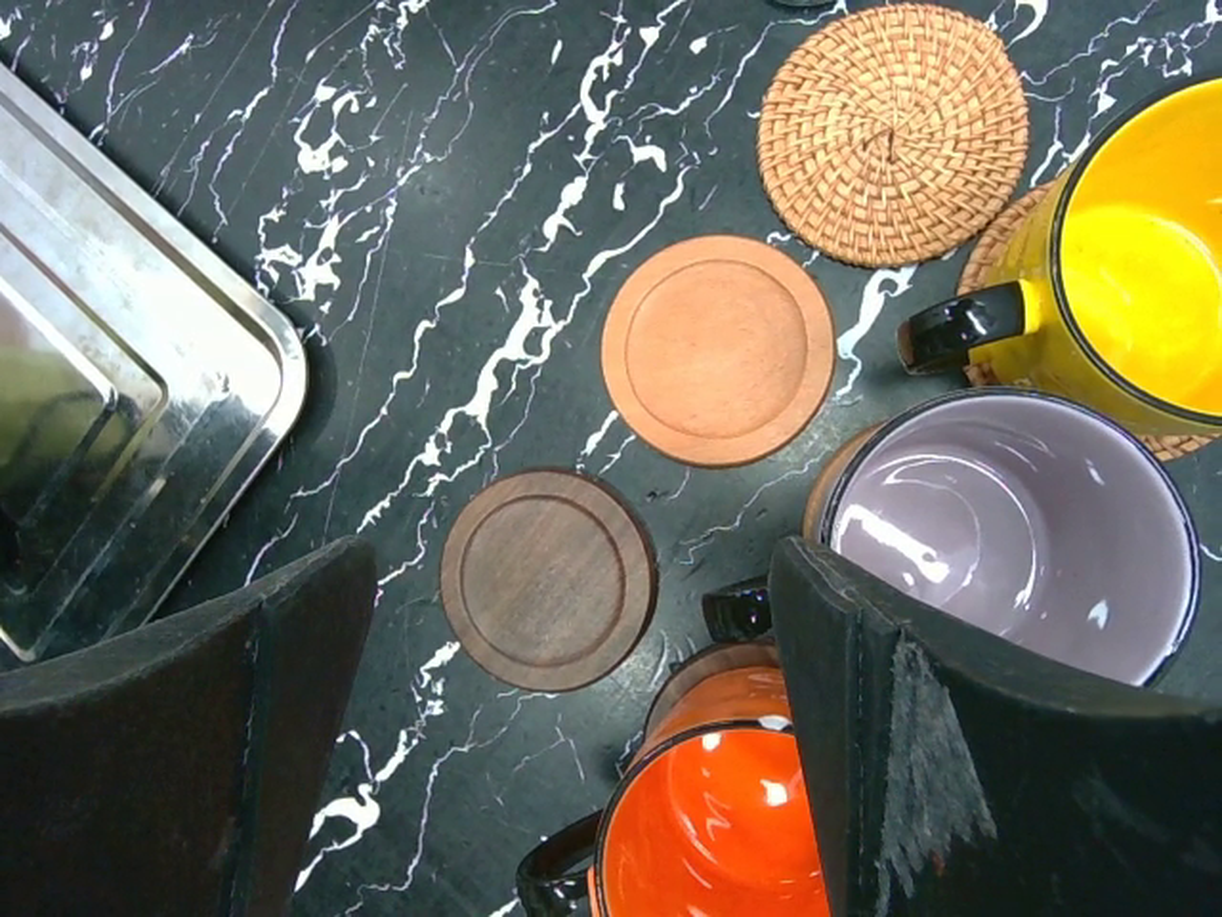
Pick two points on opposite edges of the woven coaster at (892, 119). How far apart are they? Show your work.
Physical size ≈ 9.7 cm
Opposite edges: (760, 168), (1025, 102)
Size in the image = √((1025 − 760)² + (168 − 102)²) = 273 px
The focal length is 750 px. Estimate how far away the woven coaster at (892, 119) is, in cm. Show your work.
Depth = focal length × physical size ÷ size in the image = 750 × 9.7 ÷ 273 = 26.6 cm
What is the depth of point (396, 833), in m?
0.32
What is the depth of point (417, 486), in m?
0.32
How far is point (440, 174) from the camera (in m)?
0.32
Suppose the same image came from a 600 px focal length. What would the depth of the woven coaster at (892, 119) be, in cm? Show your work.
Depth = focal length × physical size ÷ size in the image = 600 × 9.7 ÷ 273 = 21.3 cm
